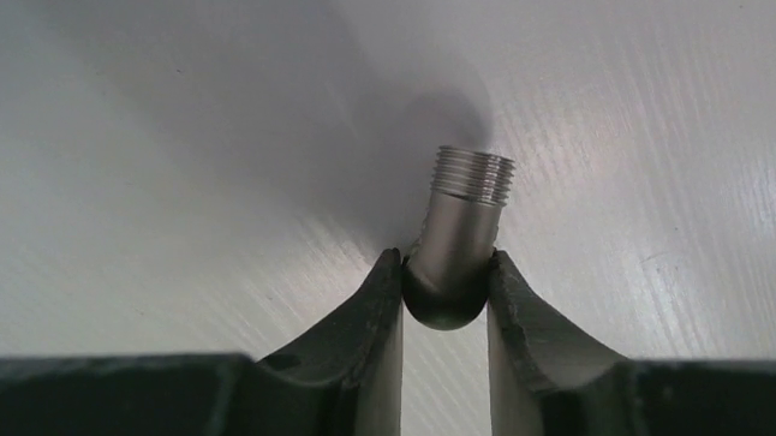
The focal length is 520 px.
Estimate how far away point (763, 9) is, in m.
0.13
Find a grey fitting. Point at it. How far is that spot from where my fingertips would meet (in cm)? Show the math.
Where the fingertips would meet: pixel (448, 260), depth ≈ 14.9 cm
Grey fitting: pixel (449, 257), depth ≈ 12.5 cm
Forward = object depth - fingertip depth = 12.5 - 14.9 = -2.4 cm
Right of the fingertips ≈ 0.0 cm
Down from the fingertips ≈ -0.4 cm
Distance = sqrt(forward^2 + right^2 + down^2) = sqrt((-2.4)^2 + 0.0^2 + (-0.4)^2) = 2.4 cm
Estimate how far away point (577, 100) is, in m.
0.13
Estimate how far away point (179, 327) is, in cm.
15.1
